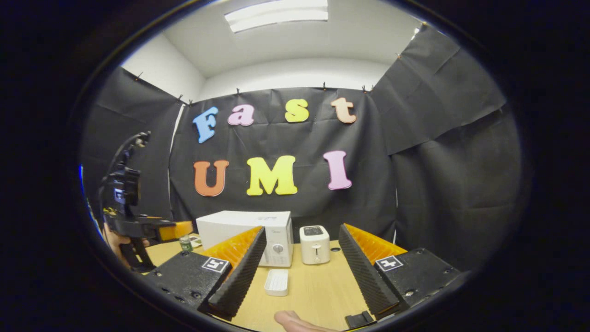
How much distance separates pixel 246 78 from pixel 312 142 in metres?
1.543

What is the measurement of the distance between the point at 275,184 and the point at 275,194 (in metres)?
0.081

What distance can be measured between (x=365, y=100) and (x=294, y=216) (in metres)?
1.239

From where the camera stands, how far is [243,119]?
1084 mm

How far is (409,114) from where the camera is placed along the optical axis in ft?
2.169

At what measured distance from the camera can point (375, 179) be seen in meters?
0.937

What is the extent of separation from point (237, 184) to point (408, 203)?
1179mm

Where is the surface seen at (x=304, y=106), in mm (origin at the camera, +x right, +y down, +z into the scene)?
(71, -598, 1134)

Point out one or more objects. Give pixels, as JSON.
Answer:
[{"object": "small white tray", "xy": [276, 281]}]

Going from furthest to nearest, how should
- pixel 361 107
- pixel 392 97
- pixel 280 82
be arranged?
pixel 280 82
pixel 361 107
pixel 392 97

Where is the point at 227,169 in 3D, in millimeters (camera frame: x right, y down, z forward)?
(-507, 6, 1010)

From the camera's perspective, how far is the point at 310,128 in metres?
1.093

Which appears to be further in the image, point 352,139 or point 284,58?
point 284,58

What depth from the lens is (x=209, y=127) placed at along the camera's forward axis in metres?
1.029

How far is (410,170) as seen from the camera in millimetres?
718

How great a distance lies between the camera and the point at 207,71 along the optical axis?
160.2cm

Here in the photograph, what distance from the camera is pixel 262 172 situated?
103.0 centimetres

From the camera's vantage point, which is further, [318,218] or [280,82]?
[280,82]
